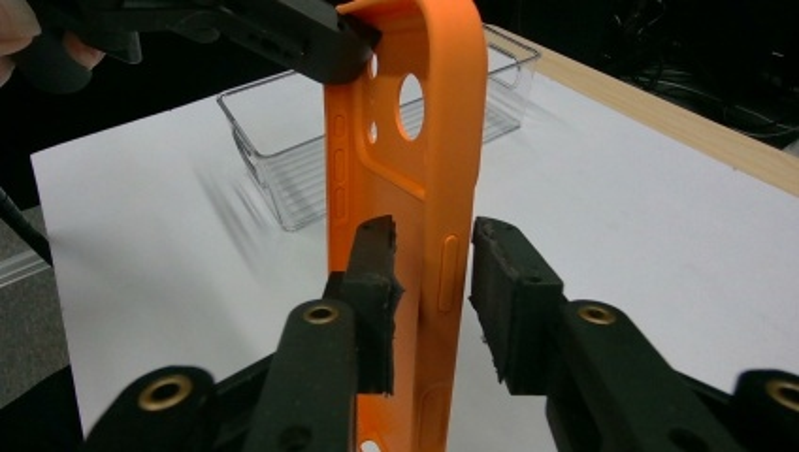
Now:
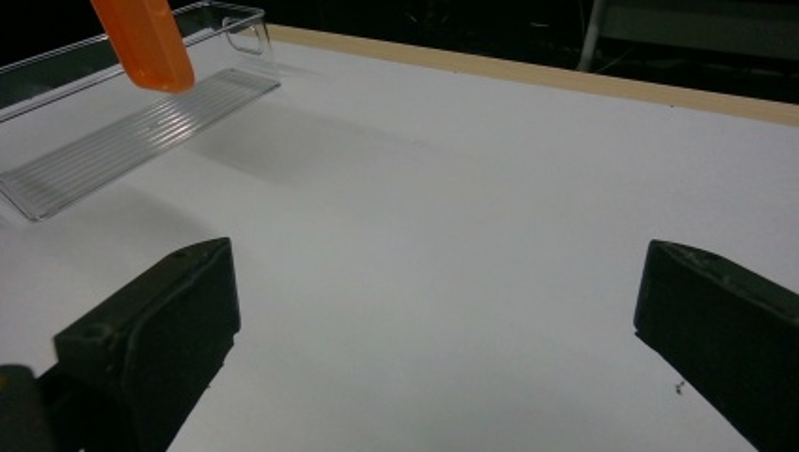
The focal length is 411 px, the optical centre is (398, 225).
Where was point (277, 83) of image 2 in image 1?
[518, 124]
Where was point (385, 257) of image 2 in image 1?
hidden
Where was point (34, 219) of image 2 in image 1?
[286, 228]
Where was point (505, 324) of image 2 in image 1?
out of view
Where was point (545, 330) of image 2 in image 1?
out of view
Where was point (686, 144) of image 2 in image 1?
out of view
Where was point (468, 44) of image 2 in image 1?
[668, 57]
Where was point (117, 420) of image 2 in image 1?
on the gripper
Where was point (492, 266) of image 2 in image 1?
out of view
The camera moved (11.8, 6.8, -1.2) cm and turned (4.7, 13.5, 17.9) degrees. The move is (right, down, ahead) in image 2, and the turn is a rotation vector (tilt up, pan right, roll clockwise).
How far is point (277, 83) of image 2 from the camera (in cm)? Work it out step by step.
Match in image 1: (518, 124)
Lens distortion: small
Without the rotation = (518, 124) rotated by (-4.7, -13.5, -17.9) degrees = (389, 146)
Disparity in x = 389 − 277 = 112 px
Pixels from centre = 389 − 398 = -9 px
Depth = (focal length × move right − pixels from centre × move ahead) ÷ disparity = (411 × 11.8 − (-9) × (-1.2)) ÷ 112 = (4849.8 − 10.8) ÷ 112 = 4839 ÷ 112 = 43.2 cm
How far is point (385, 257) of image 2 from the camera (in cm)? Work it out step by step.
Match in image 1: hidden, so can't triangulate
Estimated depth ≈ 24.7 cm
